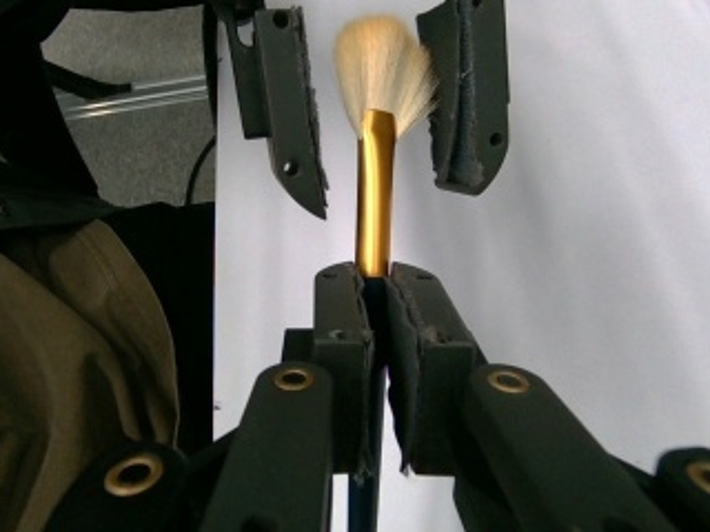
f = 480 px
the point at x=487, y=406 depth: 2.5 inches
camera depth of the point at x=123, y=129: 44.2 inches
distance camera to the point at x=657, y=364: 7.4 inches
